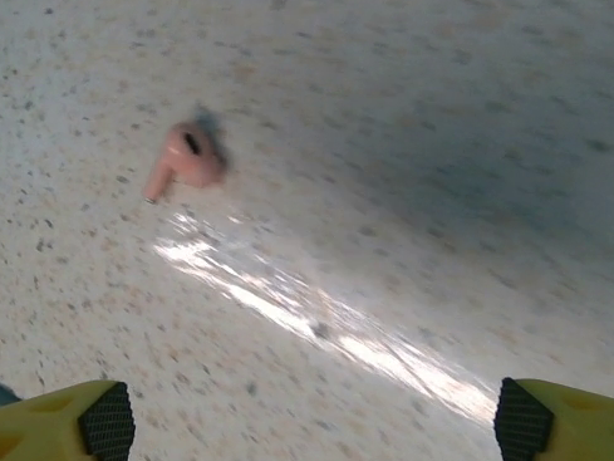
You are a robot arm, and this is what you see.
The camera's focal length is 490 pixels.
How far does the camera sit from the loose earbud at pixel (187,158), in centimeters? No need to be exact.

Roughly 16 centimeters.

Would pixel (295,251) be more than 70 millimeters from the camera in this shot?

Yes.

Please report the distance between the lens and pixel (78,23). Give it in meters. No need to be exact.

Maybe 0.17 meters.

